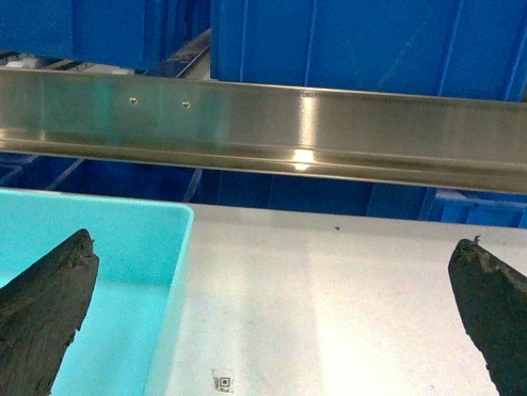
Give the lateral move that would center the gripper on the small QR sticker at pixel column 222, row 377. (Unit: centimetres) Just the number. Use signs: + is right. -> -2.0
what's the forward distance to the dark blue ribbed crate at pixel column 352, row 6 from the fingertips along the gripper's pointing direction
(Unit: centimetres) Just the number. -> 35.5
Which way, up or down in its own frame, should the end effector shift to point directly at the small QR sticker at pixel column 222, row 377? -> down
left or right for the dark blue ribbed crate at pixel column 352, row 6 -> right
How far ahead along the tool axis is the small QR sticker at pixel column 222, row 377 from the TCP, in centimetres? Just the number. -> 13.0
